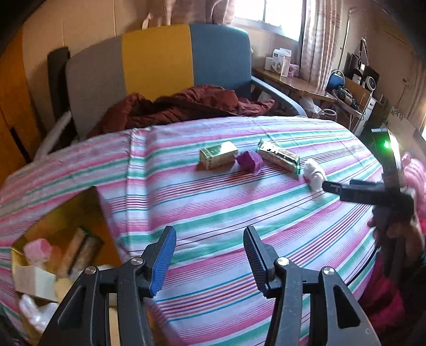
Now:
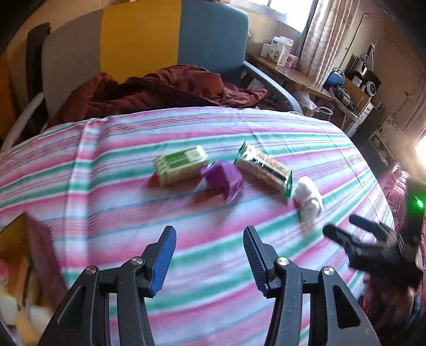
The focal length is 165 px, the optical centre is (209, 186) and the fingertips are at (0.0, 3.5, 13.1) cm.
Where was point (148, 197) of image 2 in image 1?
[197, 177]
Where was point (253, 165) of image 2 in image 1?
[269, 152]
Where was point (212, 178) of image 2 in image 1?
[242, 160]
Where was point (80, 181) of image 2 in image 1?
[137, 171]
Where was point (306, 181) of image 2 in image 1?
[310, 161]
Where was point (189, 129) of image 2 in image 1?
[219, 133]
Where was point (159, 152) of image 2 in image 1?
[200, 148]
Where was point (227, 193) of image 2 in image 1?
[254, 169]
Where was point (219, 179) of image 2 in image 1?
[248, 160]
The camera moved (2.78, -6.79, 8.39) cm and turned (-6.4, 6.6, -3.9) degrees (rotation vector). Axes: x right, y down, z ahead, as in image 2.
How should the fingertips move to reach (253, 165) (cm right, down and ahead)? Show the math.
Same point in image 1: (269, 152)
Lens distortion: small
With the camera's turn undone = (269, 152) rotated by (6.4, -6.6, 3.9) degrees = (252, 137)
Disparity in y = 137 - 165 = -28 px
Pixels from centre = 137 - 186 = -49 px
Depth = (focal length · move down - pixels from centre · move ahead) / disparity = (165 · (-6.79) - (-49) · 8.39) / (-28) = (-1120.35 - (-411.11)) / (-28) = -709.24 / (-28) = 25.3 cm
Right of the camera ≈ 6.9 cm
Down from the camera ≈ -3.3 cm
From the fingertips = (right, down, depth) - fingertips = (6.9, -3.3, 25.3) - (0.0, 3.5, 13.1) = (6.9, -6.8, 12.2) cm
Would the fingertips close on that exact spot? no
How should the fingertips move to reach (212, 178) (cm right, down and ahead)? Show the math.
Same point in image 1: (242, 160)
Lens distortion: small
With the camera's turn undone = (242, 160) rotated by (6.4, -6.6, 3.9) degrees = (225, 143)
Disparity in y = 143 - 178 = -35 px
Pixels from centre = 143 - 186 = -43 px
Depth = (focal length · move down - pixels from centre · move ahead) / disparity = (165 · (-6.79) - (-43) · 8.39) / (-35) = (-1120.35 - (-360.77)) / (-35) = -759.58 / (-35) = 21.7 cm
Right of the camera = (x - centre x) · depth / focal length = (212 - 209) · 21.7 / 165 = 0.4 cm
Down from the camera = (y - centre y) · depth / focal length = (178 - 186) · 21.7 / 165 = -1.1 cm
From the fingertips = (right, down, depth) - fingertips = (0.4, -1.1, 21.7) - (0.0, 3.5, 13.1) = (0.4, -4.6, 8.6) cm
Would the fingertips close on that exact spot? no
